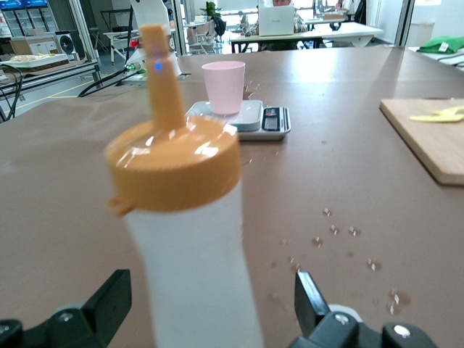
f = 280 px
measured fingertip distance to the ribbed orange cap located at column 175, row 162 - 3.8 in
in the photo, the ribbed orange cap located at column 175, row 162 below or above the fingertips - above
